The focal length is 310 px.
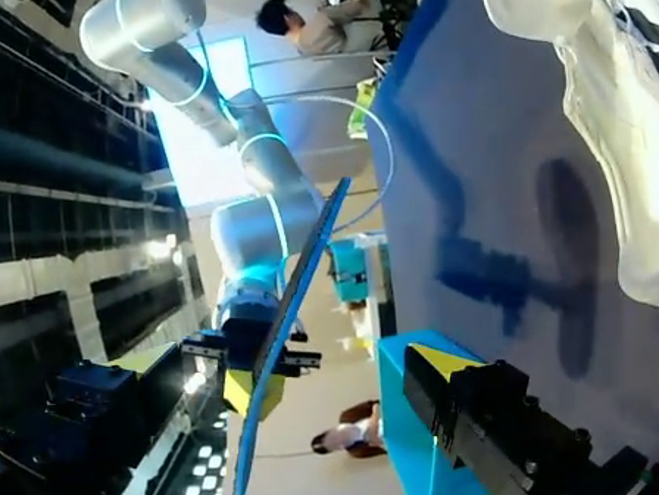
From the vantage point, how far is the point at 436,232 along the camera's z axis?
629mm

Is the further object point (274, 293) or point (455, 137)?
point (455, 137)

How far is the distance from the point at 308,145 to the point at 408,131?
163.0 centimetres

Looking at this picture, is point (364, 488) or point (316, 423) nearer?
point (364, 488)

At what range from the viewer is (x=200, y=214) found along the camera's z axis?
2221mm

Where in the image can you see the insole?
(284, 329)

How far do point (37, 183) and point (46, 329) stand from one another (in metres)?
1.991

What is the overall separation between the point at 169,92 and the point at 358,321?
1.823 meters

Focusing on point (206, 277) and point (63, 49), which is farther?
point (63, 49)

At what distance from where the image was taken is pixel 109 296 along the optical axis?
4.087 metres

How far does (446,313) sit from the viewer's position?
24.60 inches

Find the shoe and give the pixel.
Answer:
(621, 93)

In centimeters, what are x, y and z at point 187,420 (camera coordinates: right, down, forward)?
(-286.5, 371.8, 533.7)

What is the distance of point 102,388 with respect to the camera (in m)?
0.055

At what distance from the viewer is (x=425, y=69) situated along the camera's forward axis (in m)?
0.500

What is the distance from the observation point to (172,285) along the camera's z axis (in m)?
5.878

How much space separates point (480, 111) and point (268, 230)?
35.3cm

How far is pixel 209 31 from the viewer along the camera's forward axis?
6.329ft

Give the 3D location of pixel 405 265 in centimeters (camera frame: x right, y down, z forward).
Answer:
(21.8, 5.4, 87.5)
